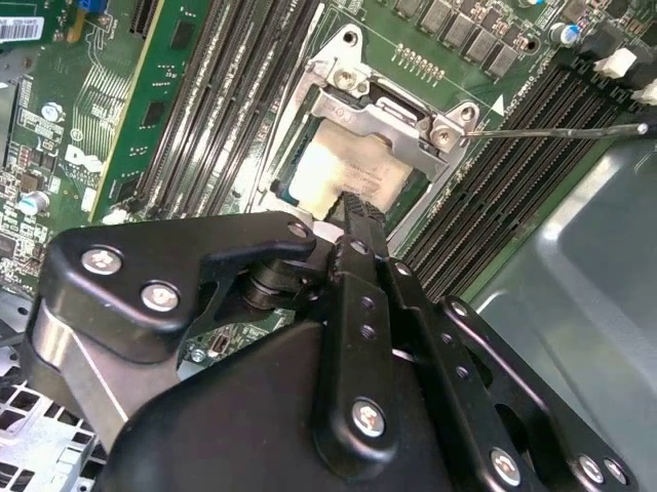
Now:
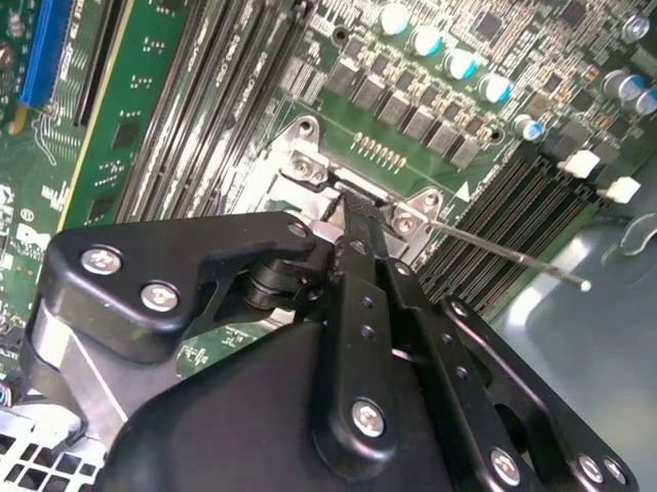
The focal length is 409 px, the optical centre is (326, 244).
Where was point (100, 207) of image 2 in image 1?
[153, 113]
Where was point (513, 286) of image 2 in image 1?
[544, 206]
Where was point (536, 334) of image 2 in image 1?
[571, 251]
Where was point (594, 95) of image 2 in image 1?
[629, 0]
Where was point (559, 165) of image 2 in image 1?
[596, 66]
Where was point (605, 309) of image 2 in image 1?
[640, 211]
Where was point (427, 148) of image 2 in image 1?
[466, 56]
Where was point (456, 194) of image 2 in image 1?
[491, 107]
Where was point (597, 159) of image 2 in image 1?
[634, 57]
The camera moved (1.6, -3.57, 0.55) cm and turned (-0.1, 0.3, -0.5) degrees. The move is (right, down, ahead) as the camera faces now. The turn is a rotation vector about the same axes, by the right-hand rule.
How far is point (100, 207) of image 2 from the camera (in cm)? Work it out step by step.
Match in image 1: (153, 113)
Lens distortion: small
Without the rotation = (153, 113) rotated by (0.1, -0.3, 0.5) degrees = (152, 110)
Parallax in y = 110 - 207 = -97 px
Pixels from centre = 110 - 244 = -134 px
Depth = (focal length * move down - pixels from centre * move ahead) / parallax = (409 * (-3.57) - (-134) * 0.55) / (-97) = (-1460.13 - (-73.7)) / (-97) = -1386.43 / (-97) = 14.3 cm
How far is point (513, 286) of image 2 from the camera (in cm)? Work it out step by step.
Match in image 1: (544, 206)
Lens distortion: small
Without the rotation = (544, 206) rotated by (0.1, -0.3, 0.5) degrees = (542, 207)
Parallax in y = 207 - 286 = -79 px
Pixels from centre = 207 - 244 = -37 px
Depth = (focal length * move down - pixels from centre * move ahead) / parallax = (409 * (-3.57) - (-37) * 0.55) / (-79) = (-1460.13 - (-20.35)) / (-79) = -1439.78 / (-79) = 18.2 cm
